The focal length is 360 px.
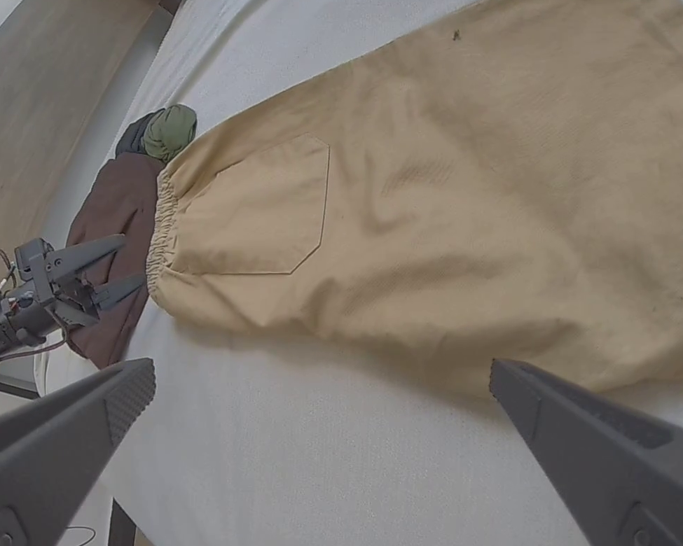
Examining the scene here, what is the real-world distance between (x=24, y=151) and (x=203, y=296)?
0.901 m

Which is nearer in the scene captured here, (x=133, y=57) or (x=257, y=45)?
(x=257, y=45)

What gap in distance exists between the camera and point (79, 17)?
2.594 ft

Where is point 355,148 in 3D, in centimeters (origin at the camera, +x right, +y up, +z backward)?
(1.1, 9.2, -25.9)

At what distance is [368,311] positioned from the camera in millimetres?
201

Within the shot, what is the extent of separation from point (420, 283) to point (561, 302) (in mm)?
70

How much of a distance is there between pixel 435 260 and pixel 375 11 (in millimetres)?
277

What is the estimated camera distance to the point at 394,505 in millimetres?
185

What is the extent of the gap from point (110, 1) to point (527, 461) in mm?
1487

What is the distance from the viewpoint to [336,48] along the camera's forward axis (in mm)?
325

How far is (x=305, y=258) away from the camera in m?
0.253

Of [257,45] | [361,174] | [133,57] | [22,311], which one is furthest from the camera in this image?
[133,57]

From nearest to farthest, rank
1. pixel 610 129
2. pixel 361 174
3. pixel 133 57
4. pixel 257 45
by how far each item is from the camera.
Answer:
pixel 610 129, pixel 361 174, pixel 257 45, pixel 133 57

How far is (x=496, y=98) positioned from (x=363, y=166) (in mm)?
102

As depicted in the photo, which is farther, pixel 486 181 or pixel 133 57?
pixel 133 57

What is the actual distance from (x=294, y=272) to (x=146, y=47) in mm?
1281

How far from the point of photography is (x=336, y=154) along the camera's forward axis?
0.882 ft

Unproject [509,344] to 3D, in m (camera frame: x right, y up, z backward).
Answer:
(0.077, -0.035, -0.164)

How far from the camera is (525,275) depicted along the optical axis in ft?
0.561

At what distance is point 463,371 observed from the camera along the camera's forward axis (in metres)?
0.176

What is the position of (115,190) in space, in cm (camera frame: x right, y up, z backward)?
(-37.5, 12.1, -52.5)

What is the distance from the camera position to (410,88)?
0.779 ft

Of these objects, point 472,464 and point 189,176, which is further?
point 189,176
